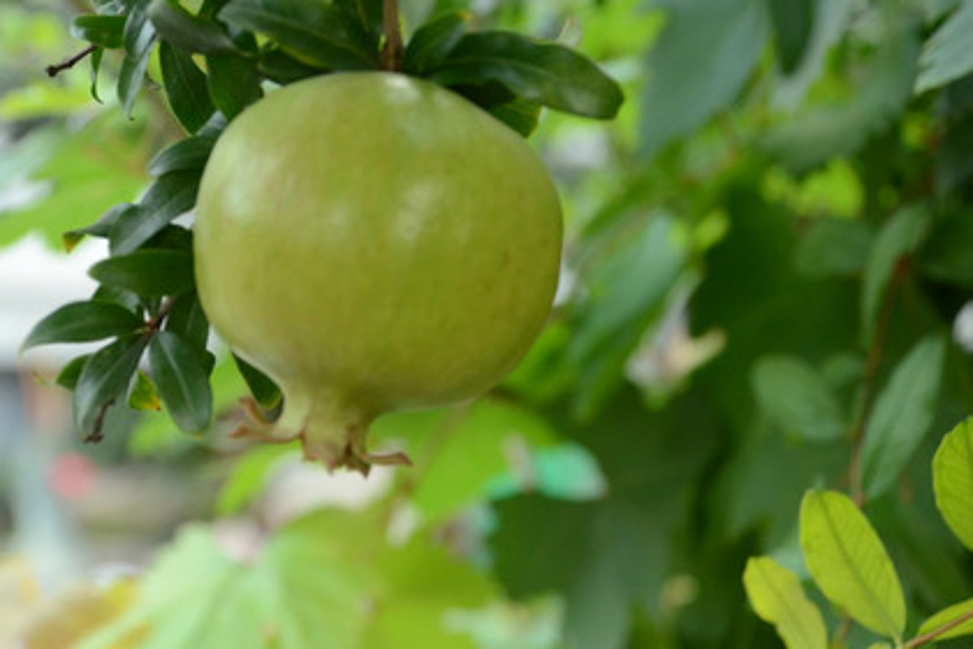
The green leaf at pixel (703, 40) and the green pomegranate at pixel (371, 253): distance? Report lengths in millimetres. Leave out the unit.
426

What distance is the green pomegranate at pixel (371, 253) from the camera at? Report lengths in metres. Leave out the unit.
0.381

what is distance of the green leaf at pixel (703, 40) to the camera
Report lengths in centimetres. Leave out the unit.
77.2

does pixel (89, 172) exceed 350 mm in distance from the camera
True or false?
True.

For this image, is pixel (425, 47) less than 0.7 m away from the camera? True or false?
True.

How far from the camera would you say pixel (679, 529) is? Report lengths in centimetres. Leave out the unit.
82.7

